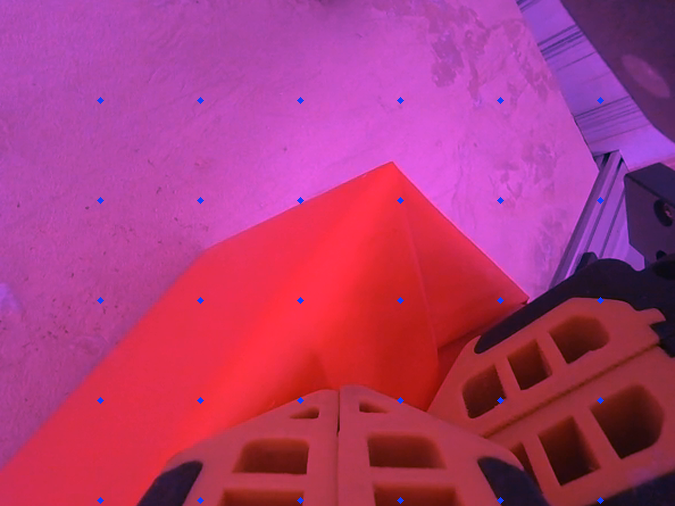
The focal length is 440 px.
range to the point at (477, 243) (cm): 39.1
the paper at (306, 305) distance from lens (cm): 10.0
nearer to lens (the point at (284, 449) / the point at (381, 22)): point at (284, 449)
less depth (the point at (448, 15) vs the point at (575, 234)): point at (448, 15)
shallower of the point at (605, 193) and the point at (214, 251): point at (214, 251)
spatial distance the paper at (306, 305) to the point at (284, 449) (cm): 3.4
